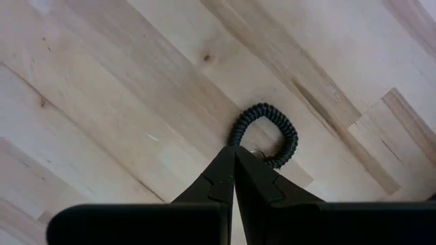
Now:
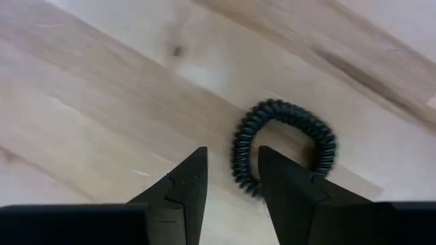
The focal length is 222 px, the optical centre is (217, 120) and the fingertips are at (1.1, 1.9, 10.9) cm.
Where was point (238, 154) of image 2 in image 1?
[232, 140]
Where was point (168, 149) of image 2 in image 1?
[180, 124]
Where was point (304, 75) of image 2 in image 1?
[284, 94]
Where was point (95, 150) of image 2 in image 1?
[123, 113]
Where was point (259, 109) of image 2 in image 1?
[253, 109]
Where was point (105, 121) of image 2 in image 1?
[138, 93]
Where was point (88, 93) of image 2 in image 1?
[131, 69]
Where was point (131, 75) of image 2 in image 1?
[169, 65]
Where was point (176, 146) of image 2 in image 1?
[186, 123]
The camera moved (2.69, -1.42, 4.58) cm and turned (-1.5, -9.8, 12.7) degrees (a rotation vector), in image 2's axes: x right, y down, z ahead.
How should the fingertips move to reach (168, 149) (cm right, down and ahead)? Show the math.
Match in image 1: (180, 124)
Lens distortion: small
Corrected for the turn = (180, 124) rotated by (1.5, 9.8, -12.7) degrees = (219, 122)
Disparity in x = 219 - 168 = 51 px
Pixels from centre = 219 - 217 = 2 px
Depth = (focal length * move right - pixels from centre * move ahead) / disparity = (222 * 2.69 - 2 * 4.58) / 51 = (597.18 - 9.16) / 51 = 588.02 / 51 = 11.5 cm
Right of the camera = (x - centre x) * depth / focal length = (168 - 217) * 11.5 / 222 = -2.5 cm
Down from the camera = (y - centre y) * depth / focal length = (149 - 120) * 11.5 / 222 = 1.5 cm
Offset = (right, down, depth) - fingertips = (-2.5, 1.5, 11.5) - (1.1, 1.9, 10.9) = (-3.6, -0.4, 0.6) cm
Between the fingers? maybe
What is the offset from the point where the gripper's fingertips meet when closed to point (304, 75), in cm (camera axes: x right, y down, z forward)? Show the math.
Match in image 1: (284, 94)
Lens distortion: small, but the point shifts too little to triangulate reliably
Estimated depth: about 9.8 cm
Right of the camera = (x - centre x) * depth / focal length = (304 - 217) * 9.8 / 222 = 3.8 cm
Down from the camera = (y - centre y) * depth / focal length = (75 - 120) * 9.8 / 222 = -2.0 cm
Offset = (right, down, depth) - fingertips = (3.8, -2.0, 9.8) - (1.1, 1.9, 10.9) = (2.7, -3.9, -1.1) cm
Between the fingers? no
